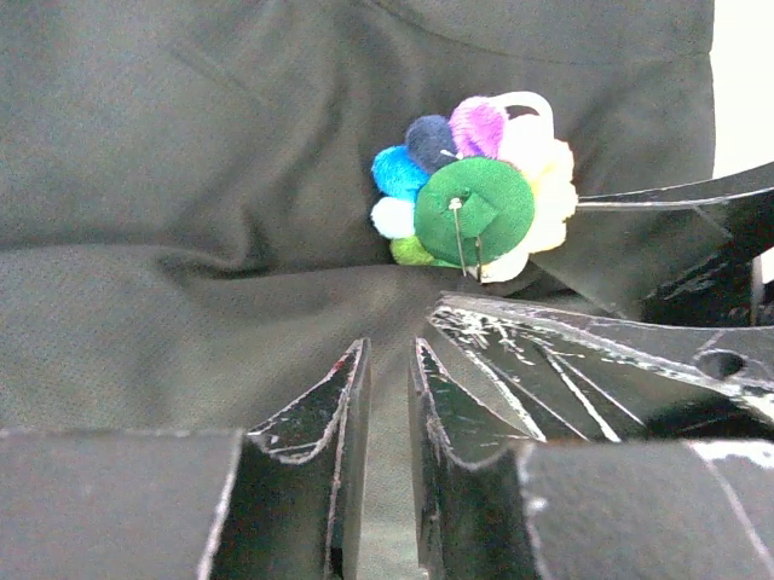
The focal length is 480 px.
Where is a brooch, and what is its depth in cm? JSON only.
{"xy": [478, 206], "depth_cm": 15.6}
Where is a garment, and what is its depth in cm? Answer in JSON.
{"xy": [182, 145], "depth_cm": 14.3}
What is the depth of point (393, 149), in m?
0.165
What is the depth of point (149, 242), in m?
0.145
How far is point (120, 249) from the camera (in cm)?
14.2
